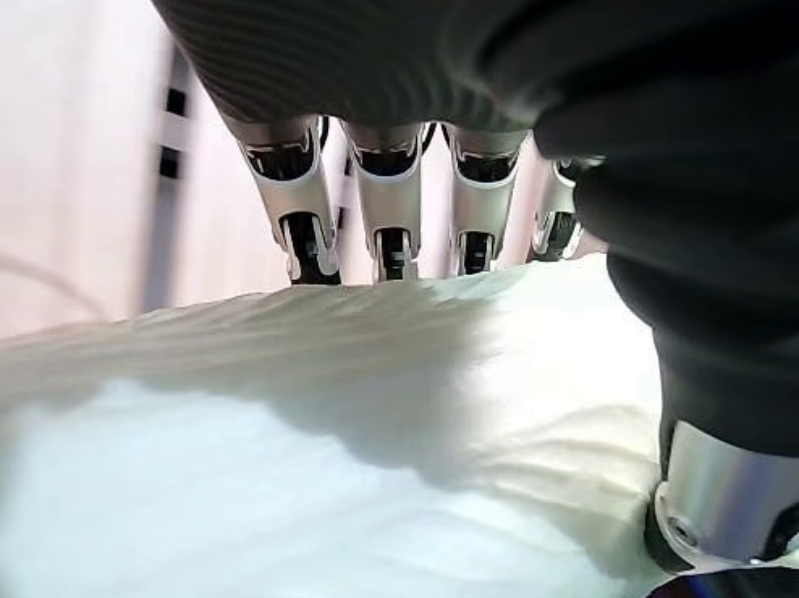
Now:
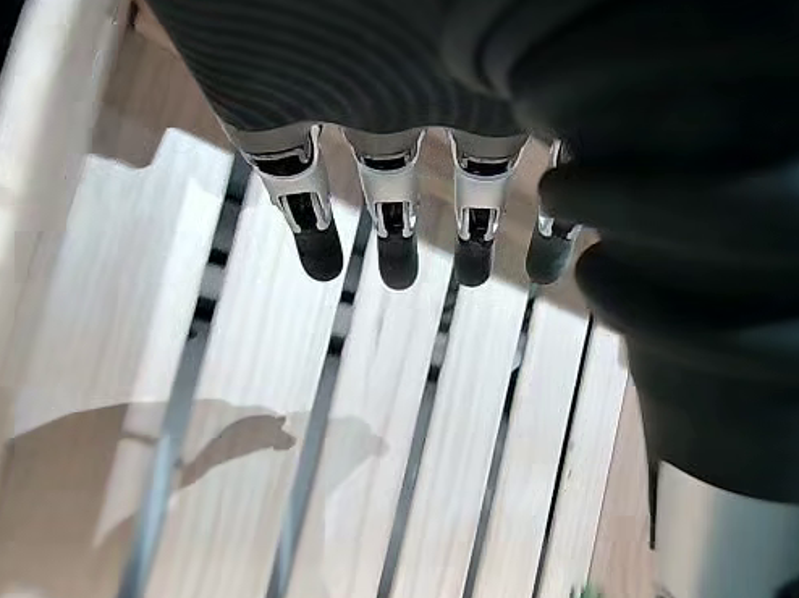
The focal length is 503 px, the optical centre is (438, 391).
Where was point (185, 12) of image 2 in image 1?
on the gripper
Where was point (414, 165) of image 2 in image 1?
moved
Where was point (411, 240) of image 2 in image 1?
moved
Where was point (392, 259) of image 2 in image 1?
moved
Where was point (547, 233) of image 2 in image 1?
moved
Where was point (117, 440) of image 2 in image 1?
out of view
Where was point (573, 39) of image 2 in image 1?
on the gripper
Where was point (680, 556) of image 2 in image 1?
on the gripper
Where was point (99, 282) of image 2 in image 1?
out of view
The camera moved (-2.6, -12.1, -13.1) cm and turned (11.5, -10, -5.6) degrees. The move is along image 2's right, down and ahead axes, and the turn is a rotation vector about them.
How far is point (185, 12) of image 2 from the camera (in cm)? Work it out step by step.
Same point in image 1: it moves with the camera, so can't triangulate
Depth ≈ 6.6 cm
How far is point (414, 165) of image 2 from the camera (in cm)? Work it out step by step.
Same point in image 1: it moved, so can't triangulate
Depth ≈ 14.1 cm
